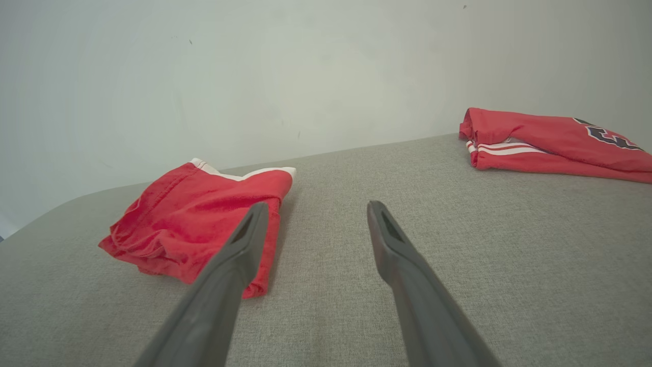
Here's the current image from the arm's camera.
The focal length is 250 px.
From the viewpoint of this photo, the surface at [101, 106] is 616 millimetres away.
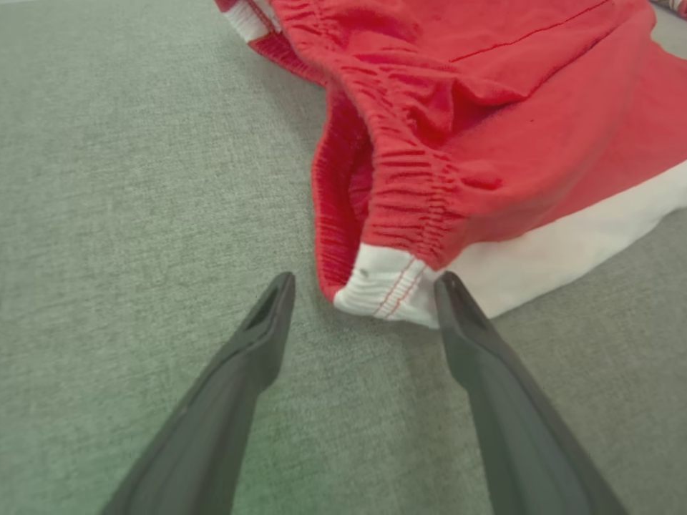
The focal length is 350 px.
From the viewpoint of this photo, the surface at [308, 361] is 103 millimetres away.
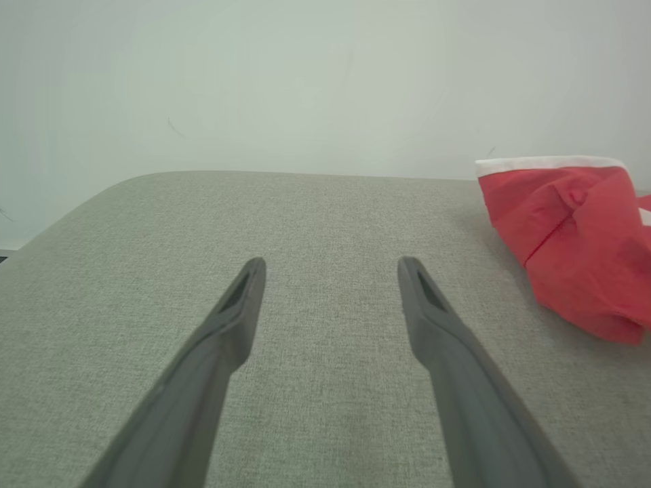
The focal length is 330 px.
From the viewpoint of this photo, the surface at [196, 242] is 303 millimetres away.
